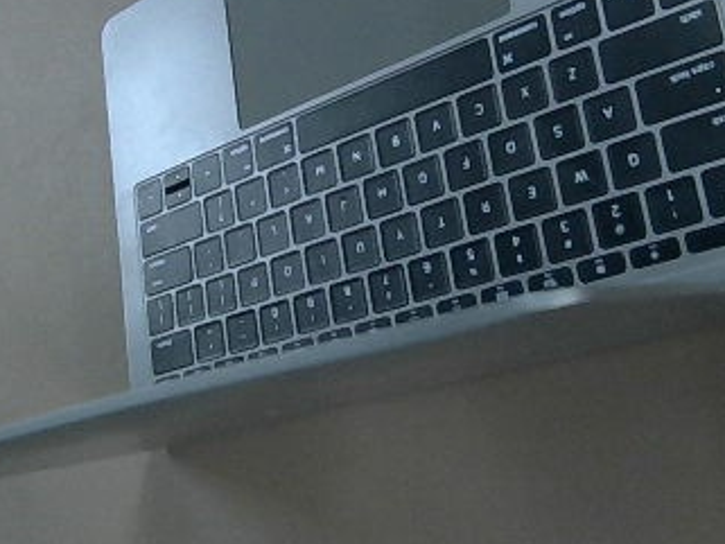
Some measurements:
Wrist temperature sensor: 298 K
What's the depth to the spot at pixel <502, 411>? Reply in plain English.
The camera is separated from the spot at pixel <502, 411> by 380 mm.

How much farther than the spot at pixel <317, 355> is the spot at pixel <653, 353> from the camera? Reply in plain English.
Seen from the camera, the spot at pixel <653, 353> lies further off than the spot at pixel <317, 355> by about 93 mm.

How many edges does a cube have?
Twelve edges

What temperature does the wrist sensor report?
The wrist sensor reports a temperature of 298 K.

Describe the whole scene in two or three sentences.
An open silver laptop with black keys rests on a plain brownish surface. It is seen from above and behind, so the letters appear upside down and the edge of the screen cuts across the lower part of the view. The lighting is dim and the image is slightly blurry.

Give the depth of the keyboard near <475, 213> relative to the camera. Reply in plain English.
The depth of the keyboard near <475, 213> is 384 mm.

The spot at pixel <699, 391> is how far from the camera? Reply in plain English.
The z-distance from the camera to the spot at pixel <699, 391> is 341 mm.

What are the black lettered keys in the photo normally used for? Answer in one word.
Typing

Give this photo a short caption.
Open laptop seen upside down

